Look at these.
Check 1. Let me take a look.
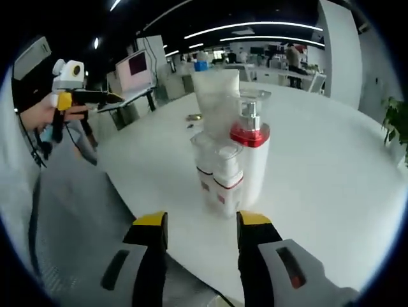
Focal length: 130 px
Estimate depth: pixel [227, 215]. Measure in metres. The depth is 0.186 m.
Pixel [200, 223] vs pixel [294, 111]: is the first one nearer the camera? Yes.
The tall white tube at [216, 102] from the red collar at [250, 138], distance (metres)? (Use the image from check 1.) My estimate is 0.058 m.
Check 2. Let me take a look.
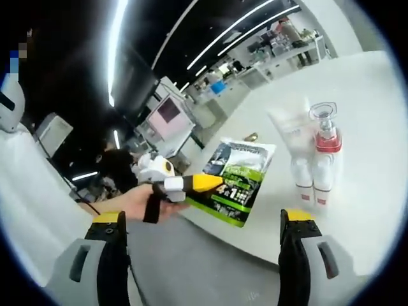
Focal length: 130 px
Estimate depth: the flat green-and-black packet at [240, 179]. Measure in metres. Looks like 0.209 m.
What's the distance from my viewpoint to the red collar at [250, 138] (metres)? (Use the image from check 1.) It's roughly 0.124 m from the lens.
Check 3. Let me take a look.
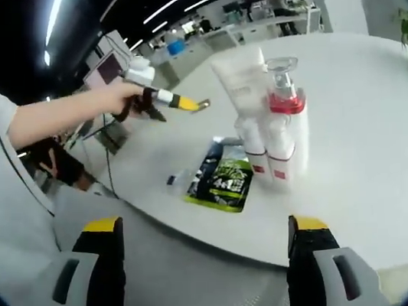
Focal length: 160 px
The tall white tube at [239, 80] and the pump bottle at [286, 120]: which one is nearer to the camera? The nearer one is the pump bottle.
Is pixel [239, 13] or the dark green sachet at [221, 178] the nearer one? The closer one is the dark green sachet at [221, 178].
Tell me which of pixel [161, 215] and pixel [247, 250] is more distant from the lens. Probably pixel [161, 215].
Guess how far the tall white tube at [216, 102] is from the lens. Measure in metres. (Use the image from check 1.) I'd say 0.146 m.
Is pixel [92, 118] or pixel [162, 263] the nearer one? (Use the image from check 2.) Pixel [162, 263] is the nearer one.
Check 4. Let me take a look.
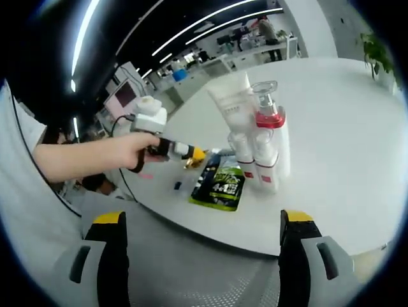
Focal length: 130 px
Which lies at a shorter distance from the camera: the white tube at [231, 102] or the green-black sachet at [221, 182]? The white tube is nearer the lens.
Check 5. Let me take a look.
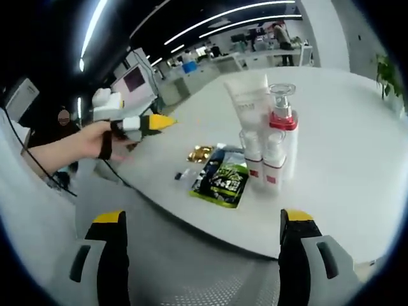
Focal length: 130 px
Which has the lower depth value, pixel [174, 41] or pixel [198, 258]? Pixel [198, 258], it seems.
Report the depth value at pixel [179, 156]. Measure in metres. The camera is 0.409 m from pixel [179, 156].
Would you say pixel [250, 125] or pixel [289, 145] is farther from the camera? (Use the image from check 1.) Pixel [289, 145] is further away.
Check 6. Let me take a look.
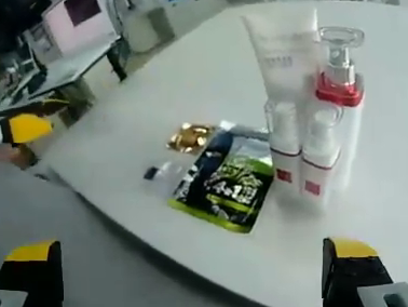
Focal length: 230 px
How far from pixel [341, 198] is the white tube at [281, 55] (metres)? The distance is about 0.163 m.
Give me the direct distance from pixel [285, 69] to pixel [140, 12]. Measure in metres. It comes to 3.710 m.
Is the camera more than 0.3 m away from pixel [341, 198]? No.
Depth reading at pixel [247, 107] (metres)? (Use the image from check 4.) Looks like 0.164 m.
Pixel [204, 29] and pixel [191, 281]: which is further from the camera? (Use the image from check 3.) Pixel [204, 29] is deeper.
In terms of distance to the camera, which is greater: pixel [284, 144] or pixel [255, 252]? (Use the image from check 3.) That would be pixel [255, 252].
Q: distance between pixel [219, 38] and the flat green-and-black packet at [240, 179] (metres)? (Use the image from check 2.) approx 5.538 m
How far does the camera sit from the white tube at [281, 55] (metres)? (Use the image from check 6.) Estimated at 0.162 m.
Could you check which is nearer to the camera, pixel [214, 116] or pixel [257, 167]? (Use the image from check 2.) pixel [257, 167]
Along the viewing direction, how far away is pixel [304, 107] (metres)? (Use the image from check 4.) Roughly 0.302 m from the viewpoint.
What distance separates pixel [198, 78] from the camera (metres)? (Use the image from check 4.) 2.406 m.
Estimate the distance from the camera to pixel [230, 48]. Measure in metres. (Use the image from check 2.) About 4.166 m.
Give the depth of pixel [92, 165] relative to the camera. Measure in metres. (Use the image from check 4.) 0.172 m, roughly.
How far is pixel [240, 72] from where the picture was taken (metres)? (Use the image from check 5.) Close to 0.975 m.
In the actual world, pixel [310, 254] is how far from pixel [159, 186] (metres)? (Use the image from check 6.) Around 0.216 m, point to point.
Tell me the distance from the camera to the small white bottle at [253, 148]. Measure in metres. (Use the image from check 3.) Roughly 0.176 m from the viewpoint.
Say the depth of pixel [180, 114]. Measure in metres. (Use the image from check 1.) 0.577 m or so.
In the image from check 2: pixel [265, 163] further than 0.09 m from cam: Yes.
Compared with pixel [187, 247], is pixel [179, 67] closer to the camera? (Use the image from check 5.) No.
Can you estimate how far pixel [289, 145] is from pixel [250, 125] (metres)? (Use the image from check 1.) Estimated: 0.243 m.
